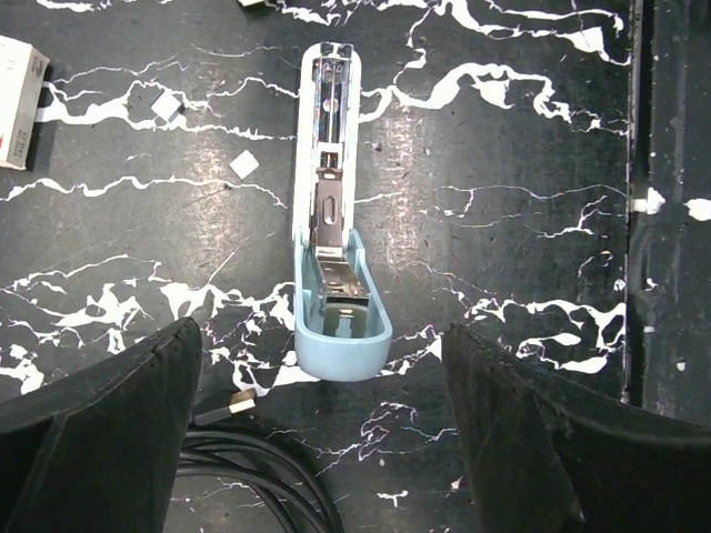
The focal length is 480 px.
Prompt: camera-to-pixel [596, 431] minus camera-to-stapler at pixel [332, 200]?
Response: -5.6 inches.

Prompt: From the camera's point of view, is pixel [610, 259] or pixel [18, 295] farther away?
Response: Pixel [610, 259].

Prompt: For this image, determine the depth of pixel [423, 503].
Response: 10.1 inches.

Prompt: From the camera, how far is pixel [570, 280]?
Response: 10.6 inches.

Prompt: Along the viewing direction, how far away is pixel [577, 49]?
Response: 10.6 inches.

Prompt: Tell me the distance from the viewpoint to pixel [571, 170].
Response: 10.6 inches.

